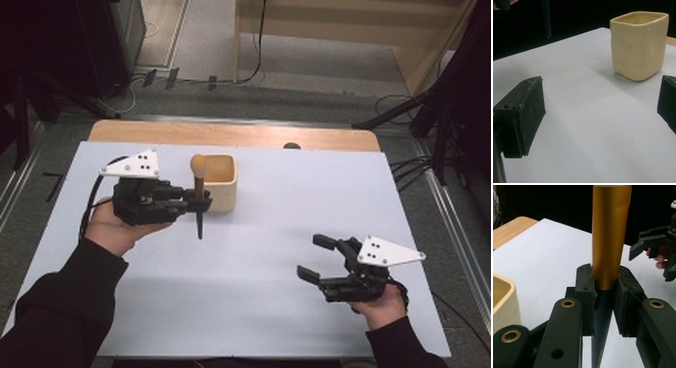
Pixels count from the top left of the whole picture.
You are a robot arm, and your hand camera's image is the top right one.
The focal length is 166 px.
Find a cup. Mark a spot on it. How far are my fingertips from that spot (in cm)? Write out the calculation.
Where the fingertips would meet: pixel (602, 101), depth ~ 11.2 cm
Cup: pixel (639, 43), depth ~ 27.3 cm
Ahead = object depth - fingertip depth = 27.3 - 11.2 = 16.1 cm
Right of the fingertips ~ 7.3 cm
Down from the fingertips ~ -8.5 cm
Total distance = sqrt(ahead**2 + right**2 + down**2) = sqrt(16.1**2 + 7.3**2 + (-8.5)**2) = 19.6 cm
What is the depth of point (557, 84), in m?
0.363
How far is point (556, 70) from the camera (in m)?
0.417
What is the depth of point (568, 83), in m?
0.358
